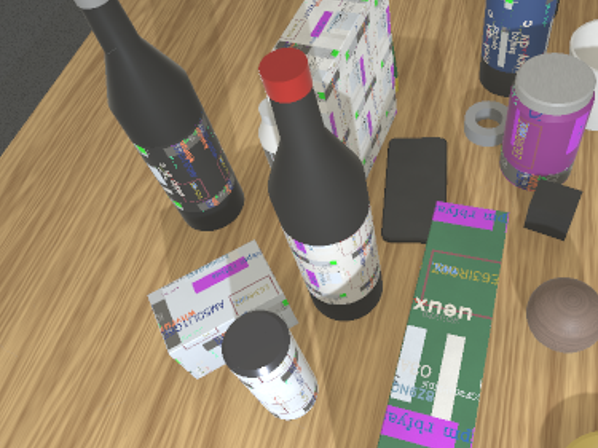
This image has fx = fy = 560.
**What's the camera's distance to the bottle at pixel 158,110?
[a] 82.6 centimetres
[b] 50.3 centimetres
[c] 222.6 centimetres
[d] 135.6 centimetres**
[b]

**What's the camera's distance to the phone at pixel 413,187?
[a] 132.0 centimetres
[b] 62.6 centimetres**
[b]

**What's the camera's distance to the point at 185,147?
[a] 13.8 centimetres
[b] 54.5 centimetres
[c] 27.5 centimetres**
[b]

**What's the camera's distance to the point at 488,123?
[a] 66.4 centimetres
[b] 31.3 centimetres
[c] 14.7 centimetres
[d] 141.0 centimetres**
[a]

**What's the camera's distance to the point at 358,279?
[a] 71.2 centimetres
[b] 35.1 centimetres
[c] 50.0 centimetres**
[c]

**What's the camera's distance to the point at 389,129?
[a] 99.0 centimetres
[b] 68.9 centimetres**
[b]

